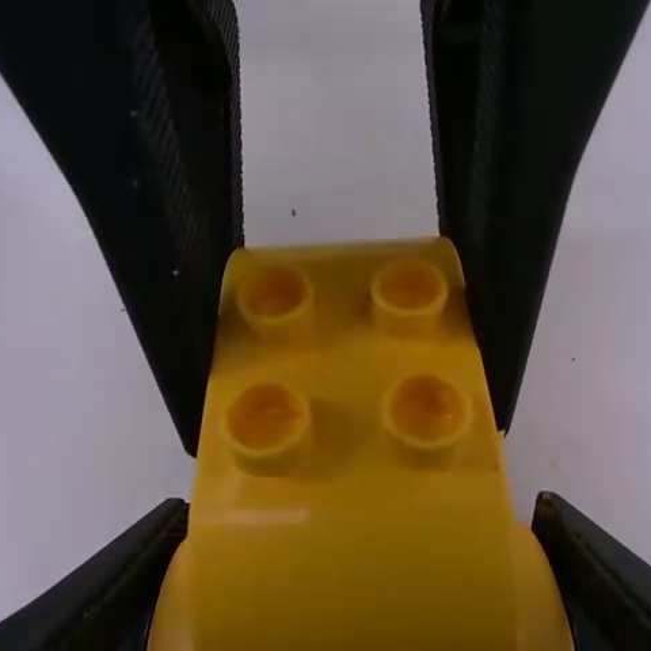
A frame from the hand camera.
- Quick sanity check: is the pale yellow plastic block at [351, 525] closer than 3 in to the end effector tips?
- yes
